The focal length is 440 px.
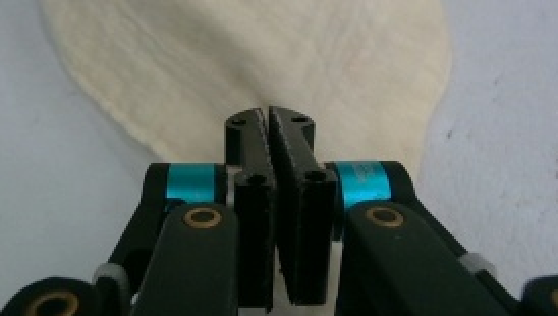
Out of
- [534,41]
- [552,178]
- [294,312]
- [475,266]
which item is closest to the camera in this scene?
[475,266]

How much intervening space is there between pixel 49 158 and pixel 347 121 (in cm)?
8.6

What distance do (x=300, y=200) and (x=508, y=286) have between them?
0.07 m

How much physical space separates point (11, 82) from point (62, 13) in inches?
1.23

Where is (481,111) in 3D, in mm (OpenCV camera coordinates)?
(59, -14, 140)

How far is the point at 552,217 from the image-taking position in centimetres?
12.5

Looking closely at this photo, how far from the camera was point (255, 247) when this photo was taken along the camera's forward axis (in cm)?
7.5

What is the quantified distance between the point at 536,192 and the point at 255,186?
91 millimetres

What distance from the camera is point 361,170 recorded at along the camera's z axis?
0.08m

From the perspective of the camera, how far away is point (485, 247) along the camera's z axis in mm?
120

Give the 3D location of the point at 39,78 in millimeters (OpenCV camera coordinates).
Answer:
(-80, -26, 138)

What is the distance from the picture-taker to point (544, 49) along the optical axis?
15.2cm

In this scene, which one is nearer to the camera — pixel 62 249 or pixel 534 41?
pixel 62 249

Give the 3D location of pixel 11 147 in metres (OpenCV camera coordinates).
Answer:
(-0.082, -0.003, 0.126)

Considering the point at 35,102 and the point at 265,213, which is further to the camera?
the point at 35,102

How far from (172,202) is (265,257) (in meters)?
0.02

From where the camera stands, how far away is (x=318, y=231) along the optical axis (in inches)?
2.98

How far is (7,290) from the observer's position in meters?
0.11

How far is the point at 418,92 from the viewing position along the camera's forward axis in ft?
0.42

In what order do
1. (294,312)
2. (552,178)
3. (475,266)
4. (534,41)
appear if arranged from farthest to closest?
(534,41)
(552,178)
(294,312)
(475,266)

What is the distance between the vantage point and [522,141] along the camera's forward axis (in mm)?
136

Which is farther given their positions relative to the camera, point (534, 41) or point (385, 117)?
point (534, 41)

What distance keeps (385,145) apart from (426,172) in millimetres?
21
